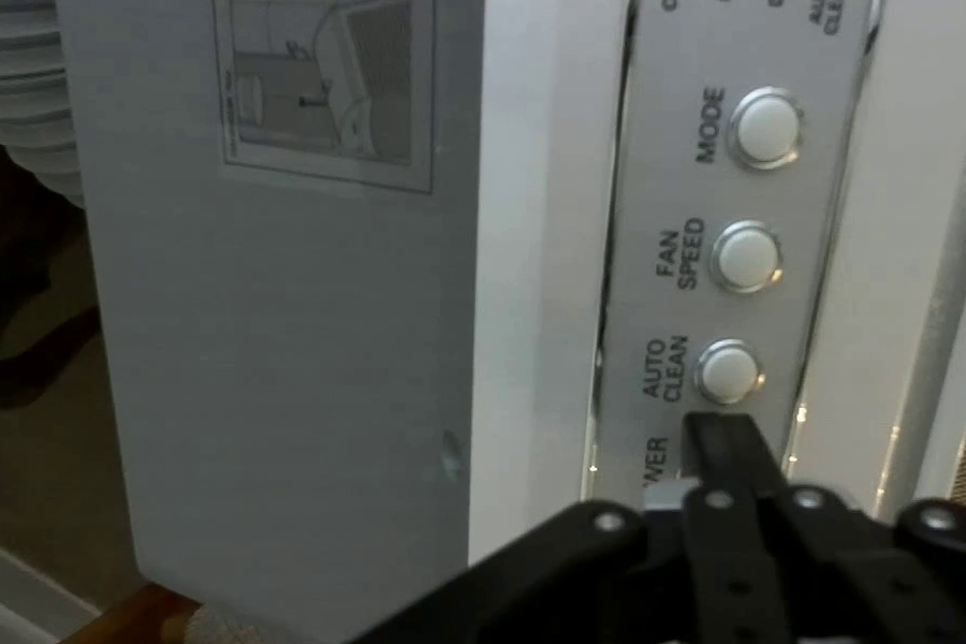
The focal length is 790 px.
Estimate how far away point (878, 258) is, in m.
0.167
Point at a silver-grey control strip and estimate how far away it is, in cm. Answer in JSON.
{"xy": [746, 52], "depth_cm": 14.8}
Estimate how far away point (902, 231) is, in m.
0.166
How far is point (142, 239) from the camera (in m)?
0.208
